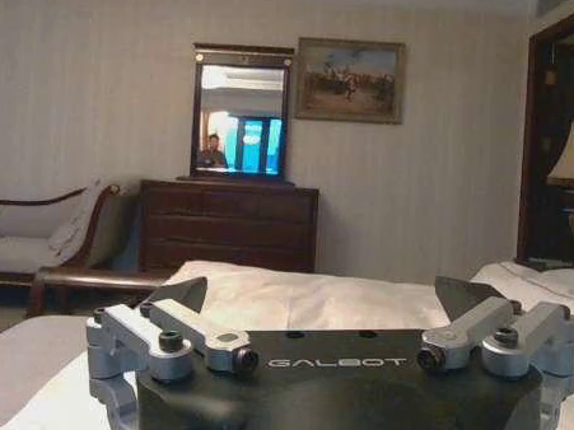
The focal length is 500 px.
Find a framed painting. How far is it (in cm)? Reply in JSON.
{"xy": [348, 79], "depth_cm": 374.0}
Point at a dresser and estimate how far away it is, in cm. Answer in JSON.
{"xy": [260, 225], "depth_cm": 322.9}
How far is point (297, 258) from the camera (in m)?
3.24
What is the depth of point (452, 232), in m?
3.75
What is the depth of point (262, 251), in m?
3.23
